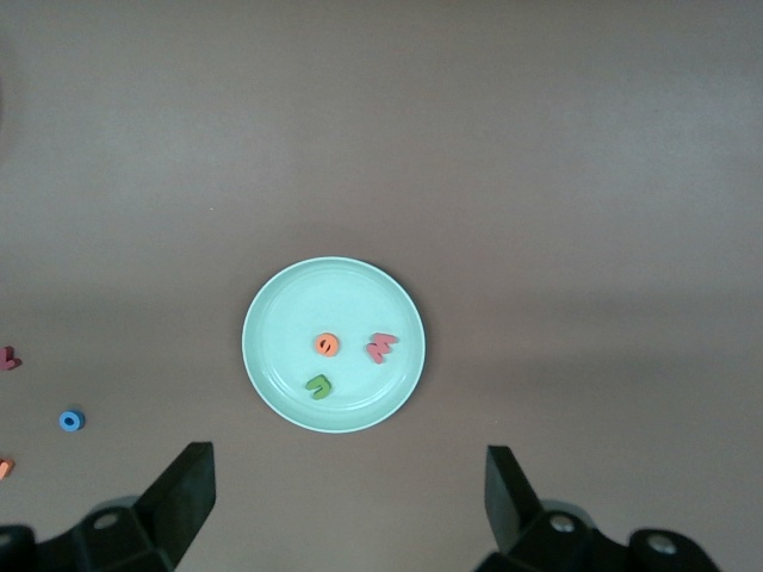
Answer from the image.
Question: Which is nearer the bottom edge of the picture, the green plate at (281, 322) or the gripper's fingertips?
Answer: the gripper's fingertips

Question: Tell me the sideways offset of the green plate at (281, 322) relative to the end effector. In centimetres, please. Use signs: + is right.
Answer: -9.9

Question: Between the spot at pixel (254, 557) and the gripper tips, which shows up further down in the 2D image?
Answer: the spot at pixel (254, 557)

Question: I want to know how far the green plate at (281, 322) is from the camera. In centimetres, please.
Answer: 51.1

